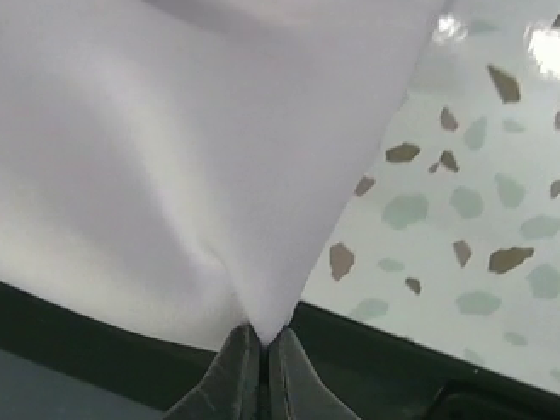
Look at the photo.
Q1. Any idea how far point <402, 415> is from point <266, 356> (centimetres)? Roughly is fine.
A1. about 26 centimeters

Q2. Any idea how far point <474, 254> is from point <419, 119> (centimetres)? Roughly is fine.
A2. about 7 centimeters

Q3. Any idea how far point <400, 412> is from point <319, 407> (centimetres)? Roughly is fine.
A3. about 28 centimeters

Q4. i need the depth for point <470, 191>
Give it in centimetres. Roughly is fine.
A4. about 28 centimeters

